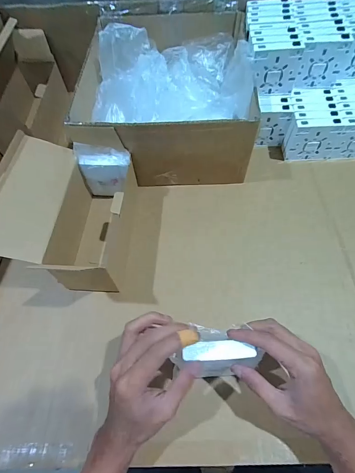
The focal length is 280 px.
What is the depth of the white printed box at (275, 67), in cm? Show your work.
Edges: (278, 42), (278, 93)
Real size ~ 9.4 cm
Size in pixels = 93 - 42 = 51 px
Depth = focal length * real size / size in pixels = 280 * 9.4 / 51 = 51.6 cm
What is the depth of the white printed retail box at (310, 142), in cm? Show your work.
Edges: (283, 140), (346, 138)
Real size ~ 12.4 cm
Size in pixels = sqrt((346 - 283)**2 + (140 - 138)**2) = 63 px
Depth = focal length * real size / size in pixels = 280 * 12.4 / 63 = 55.1 cm
